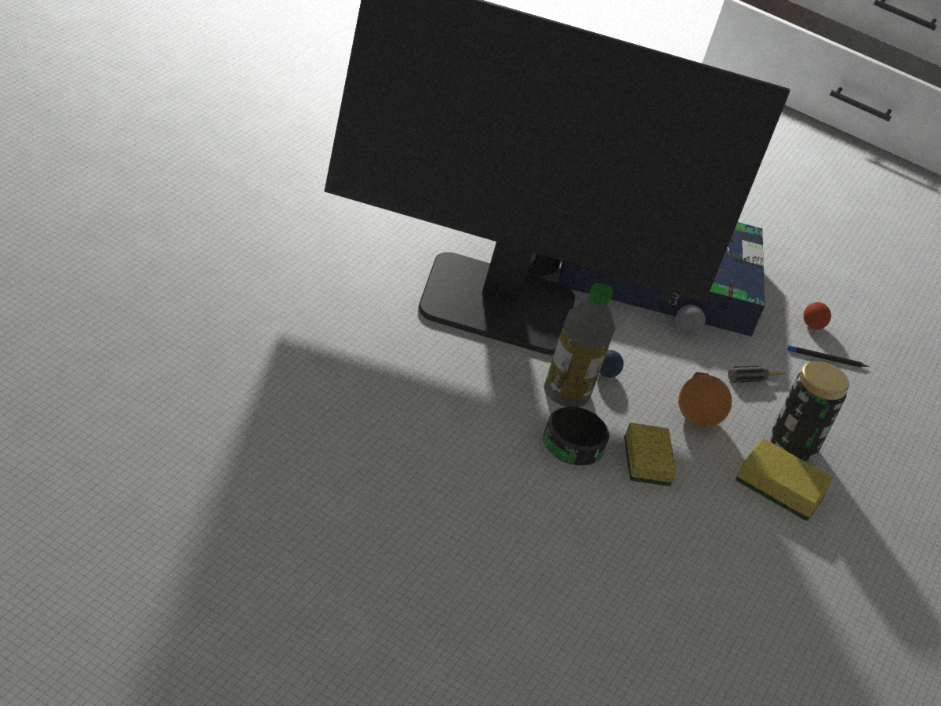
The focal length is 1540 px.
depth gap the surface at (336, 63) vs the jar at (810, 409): 0.63 m
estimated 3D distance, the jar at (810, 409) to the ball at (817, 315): 0.33 m
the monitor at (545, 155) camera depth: 2.11 m
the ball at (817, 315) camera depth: 2.39 m
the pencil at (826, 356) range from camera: 2.36 m
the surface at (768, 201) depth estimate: 2.68 m
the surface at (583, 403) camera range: 2.15 m
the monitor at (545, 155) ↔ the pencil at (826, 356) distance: 0.57 m
